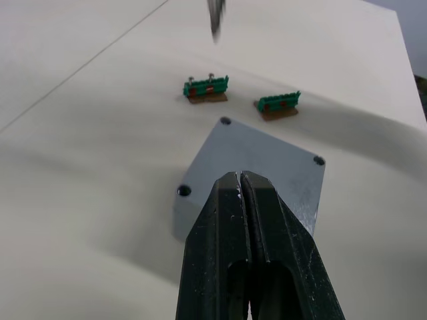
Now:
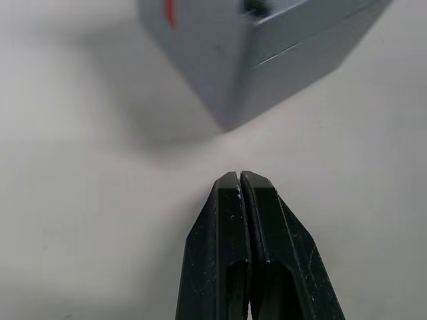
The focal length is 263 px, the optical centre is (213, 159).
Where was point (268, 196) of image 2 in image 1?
on the gripper
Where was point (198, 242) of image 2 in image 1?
on the gripper
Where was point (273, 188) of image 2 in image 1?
on the gripper
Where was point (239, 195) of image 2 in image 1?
on the gripper
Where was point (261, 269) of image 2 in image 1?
on the gripper
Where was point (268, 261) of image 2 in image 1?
on the gripper
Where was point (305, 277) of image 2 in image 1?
on the gripper
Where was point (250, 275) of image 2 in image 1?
on the gripper
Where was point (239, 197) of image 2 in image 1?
on the gripper
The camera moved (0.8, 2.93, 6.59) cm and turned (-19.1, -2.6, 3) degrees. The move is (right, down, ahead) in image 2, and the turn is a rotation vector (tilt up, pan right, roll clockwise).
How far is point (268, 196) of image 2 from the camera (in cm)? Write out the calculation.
In image 1: it moves with the camera, so can't triangulate
Depth ≈ 7.3 cm
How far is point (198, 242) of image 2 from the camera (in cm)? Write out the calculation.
In image 1: it moves with the camera, so can't triangulate
Depth ≈ 6.3 cm
